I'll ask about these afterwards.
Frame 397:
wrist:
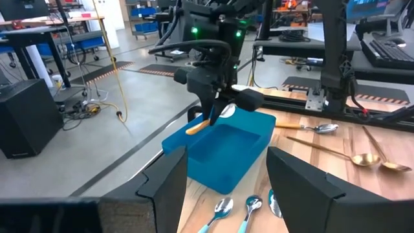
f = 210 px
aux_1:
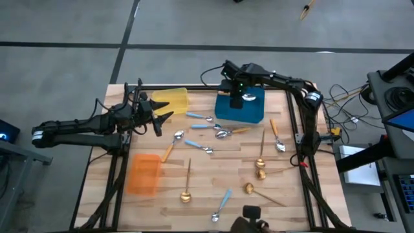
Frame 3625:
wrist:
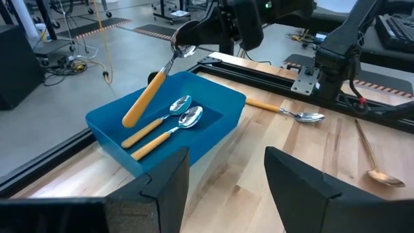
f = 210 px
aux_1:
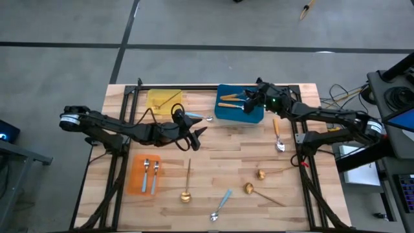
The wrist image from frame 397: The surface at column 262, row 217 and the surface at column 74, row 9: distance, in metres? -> 5.592 meters
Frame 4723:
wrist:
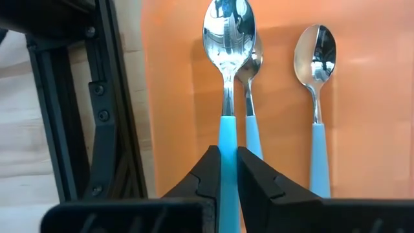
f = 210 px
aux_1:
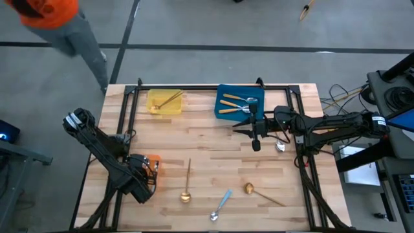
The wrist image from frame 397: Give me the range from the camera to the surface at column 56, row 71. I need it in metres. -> 3.458 meters
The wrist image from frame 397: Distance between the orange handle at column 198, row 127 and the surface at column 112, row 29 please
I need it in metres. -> 5.933 meters
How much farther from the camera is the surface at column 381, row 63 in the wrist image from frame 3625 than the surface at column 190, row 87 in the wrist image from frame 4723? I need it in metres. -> 0.547 meters
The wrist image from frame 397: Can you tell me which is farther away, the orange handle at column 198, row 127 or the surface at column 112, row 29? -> the surface at column 112, row 29
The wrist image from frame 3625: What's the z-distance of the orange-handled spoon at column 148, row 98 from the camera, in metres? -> 0.303 meters
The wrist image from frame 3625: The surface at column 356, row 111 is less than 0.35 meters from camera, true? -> nope
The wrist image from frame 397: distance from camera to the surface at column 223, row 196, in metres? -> 0.418 meters
